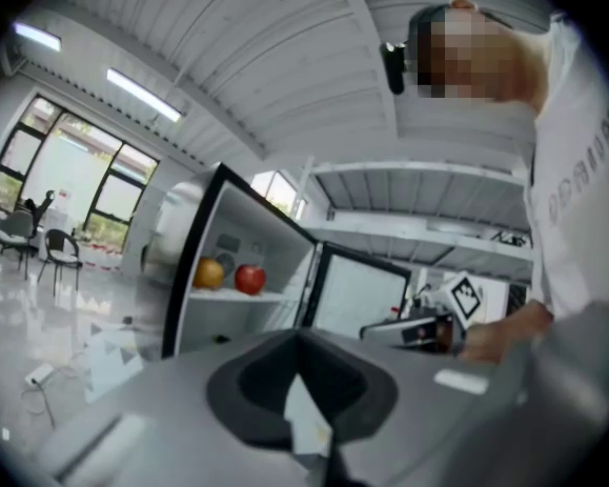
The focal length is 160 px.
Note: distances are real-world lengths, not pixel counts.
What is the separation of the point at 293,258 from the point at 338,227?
15.70 inches

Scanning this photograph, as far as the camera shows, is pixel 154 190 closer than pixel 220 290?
No

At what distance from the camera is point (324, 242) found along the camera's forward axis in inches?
21.10

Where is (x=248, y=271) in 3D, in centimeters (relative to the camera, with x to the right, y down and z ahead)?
(-13.1, 6.7, 35.4)

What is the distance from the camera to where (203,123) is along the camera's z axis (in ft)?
6.13

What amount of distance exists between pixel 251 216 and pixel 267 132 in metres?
2.27

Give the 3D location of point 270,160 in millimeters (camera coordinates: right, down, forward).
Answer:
(-526, -1340, 2356)

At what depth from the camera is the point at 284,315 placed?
0.51 metres

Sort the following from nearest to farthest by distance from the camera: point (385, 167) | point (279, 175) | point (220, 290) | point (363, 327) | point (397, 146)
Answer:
point (363, 327)
point (220, 290)
point (385, 167)
point (397, 146)
point (279, 175)

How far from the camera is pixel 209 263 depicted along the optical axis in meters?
0.27

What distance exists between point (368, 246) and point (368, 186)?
0.45 metres

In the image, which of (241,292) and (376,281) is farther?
(376,281)

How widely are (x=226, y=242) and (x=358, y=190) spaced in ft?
3.52

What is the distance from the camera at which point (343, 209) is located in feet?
5.08

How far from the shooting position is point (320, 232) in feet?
3.29

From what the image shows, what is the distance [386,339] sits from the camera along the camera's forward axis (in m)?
0.18

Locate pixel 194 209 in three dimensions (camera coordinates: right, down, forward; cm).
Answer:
(-17.4, -5.5, 21.7)

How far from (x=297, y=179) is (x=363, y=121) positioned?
3.05 meters

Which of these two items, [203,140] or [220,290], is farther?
[203,140]

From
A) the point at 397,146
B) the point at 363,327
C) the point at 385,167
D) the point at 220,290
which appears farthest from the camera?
the point at 397,146

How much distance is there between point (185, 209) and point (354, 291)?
54.4cm

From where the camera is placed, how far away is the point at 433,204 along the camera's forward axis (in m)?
1.01

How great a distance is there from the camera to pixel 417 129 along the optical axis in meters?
1.30
